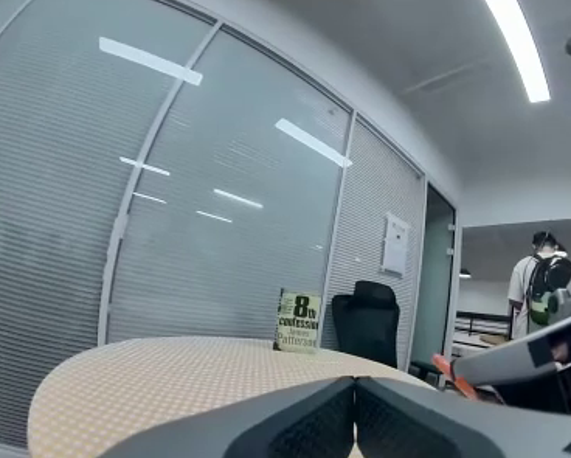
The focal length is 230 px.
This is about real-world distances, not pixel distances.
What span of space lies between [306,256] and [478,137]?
2.873m

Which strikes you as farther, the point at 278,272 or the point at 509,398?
the point at 278,272

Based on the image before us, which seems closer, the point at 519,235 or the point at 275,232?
the point at 275,232

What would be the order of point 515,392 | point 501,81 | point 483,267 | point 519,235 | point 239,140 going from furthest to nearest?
point 483,267 → point 519,235 → point 501,81 → point 239,140 → point 515,392

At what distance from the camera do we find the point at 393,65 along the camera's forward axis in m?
2.062

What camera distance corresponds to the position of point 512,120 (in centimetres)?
188.7

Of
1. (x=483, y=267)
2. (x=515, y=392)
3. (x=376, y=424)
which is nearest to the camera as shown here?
(x=376, y=424)

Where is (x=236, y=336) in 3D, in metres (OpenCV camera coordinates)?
(-0.254, 0.509, 1.084)

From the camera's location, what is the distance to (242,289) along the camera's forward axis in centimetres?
113.8

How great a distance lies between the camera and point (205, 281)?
3.481 ft

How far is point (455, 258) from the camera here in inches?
94.27

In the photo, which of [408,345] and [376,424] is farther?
[408,345]

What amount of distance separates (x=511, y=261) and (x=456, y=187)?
1690 millimetres

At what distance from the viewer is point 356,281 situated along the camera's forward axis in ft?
4.952

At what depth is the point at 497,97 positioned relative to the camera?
70.78 inches

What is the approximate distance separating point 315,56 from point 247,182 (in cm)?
116.8

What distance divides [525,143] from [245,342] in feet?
12.348

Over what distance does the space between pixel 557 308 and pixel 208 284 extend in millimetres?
1138

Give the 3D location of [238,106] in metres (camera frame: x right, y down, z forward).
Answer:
(-0.271, -0.659, 1.250)

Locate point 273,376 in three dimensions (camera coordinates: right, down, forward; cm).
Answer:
(-4.9, 40.7, 58.6)

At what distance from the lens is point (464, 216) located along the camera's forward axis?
8.106 feet

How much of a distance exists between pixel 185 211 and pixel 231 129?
48.4 cm

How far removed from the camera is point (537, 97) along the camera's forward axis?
3.820 feet
